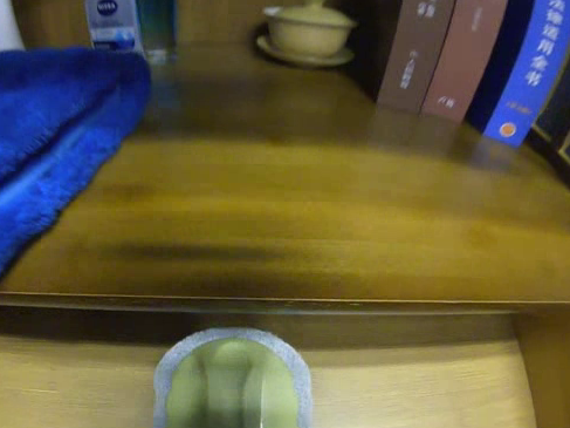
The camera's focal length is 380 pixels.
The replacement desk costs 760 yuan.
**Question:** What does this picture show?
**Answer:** A wooden desk with a fluffy blue cloth on the left, a cream lidded cup and some bottles at the back, upright books on the right, and a pale wooden surface below its front edge where a green and grey gripper is visible.

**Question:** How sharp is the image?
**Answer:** It is fairly soft and blurry, especially around the gripper at the bottom.

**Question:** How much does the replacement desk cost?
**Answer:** The replacement desk costs 760 yuan.

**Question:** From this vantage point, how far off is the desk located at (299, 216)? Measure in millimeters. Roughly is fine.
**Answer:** 169

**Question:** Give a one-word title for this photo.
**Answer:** Desk

